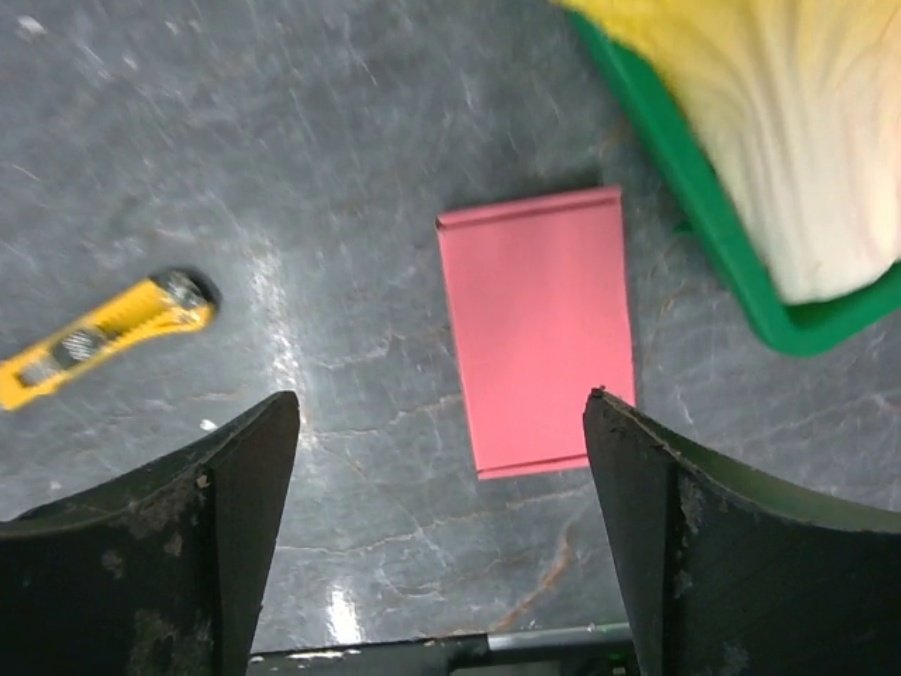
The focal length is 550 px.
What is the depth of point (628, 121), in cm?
25.2
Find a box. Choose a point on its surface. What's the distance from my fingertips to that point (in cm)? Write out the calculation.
Where the fingertips would meet: at (439, 406), depth ≈ 14.9 cm
Box: at (535, 331), depth ≈ 25.2 cm
Forward = object depth − fingertip depth = 25.2 − 14.9 = 10.3 cm
Right of the fingertips ≈ 4.2 cm
Down from the fingertips ≈ -2.1 cm
Total distance = √(forward² + right² + down²) = √(10.3² + 4.2² + (-2.1)²) = 11.3 cm
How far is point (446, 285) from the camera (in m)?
0.248
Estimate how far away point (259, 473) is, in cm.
11.9
